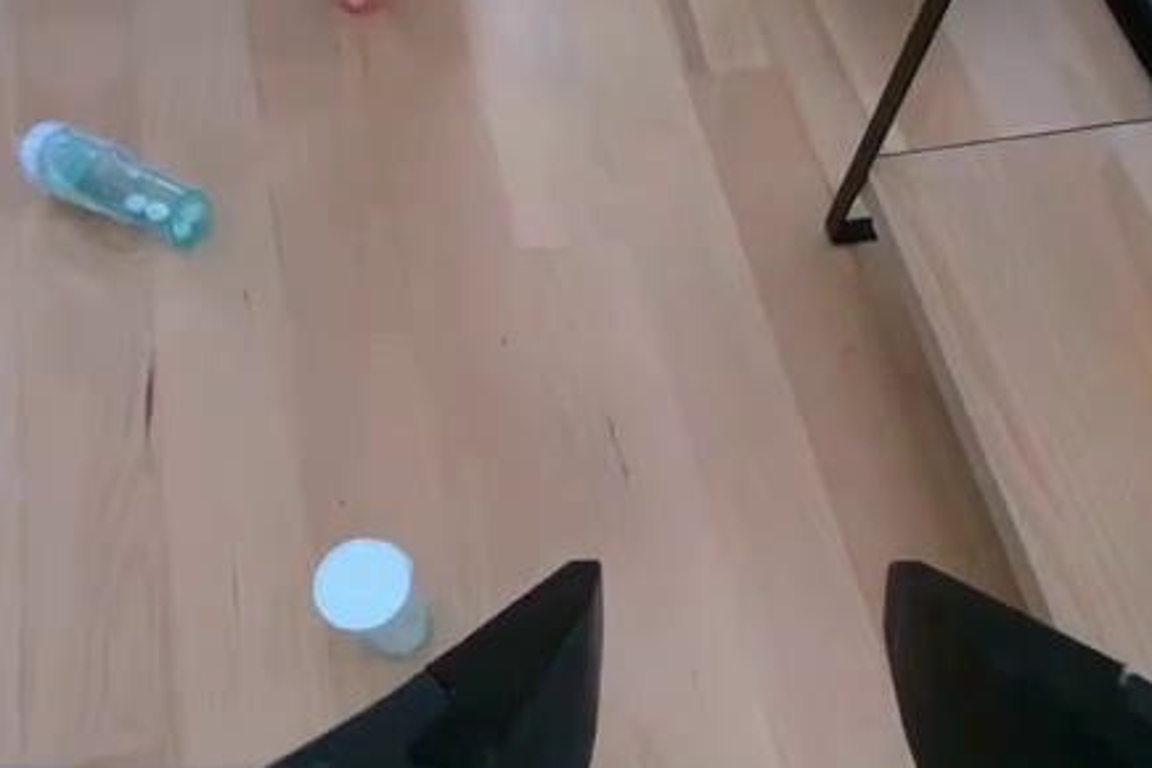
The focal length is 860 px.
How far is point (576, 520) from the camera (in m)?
0.316
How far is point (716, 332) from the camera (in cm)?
35.2
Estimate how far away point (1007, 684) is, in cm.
7.8
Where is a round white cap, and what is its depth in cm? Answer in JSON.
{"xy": [364, 576], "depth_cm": 23.9}
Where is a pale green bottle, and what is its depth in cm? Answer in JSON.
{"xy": [88, 173], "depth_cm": 32.5}
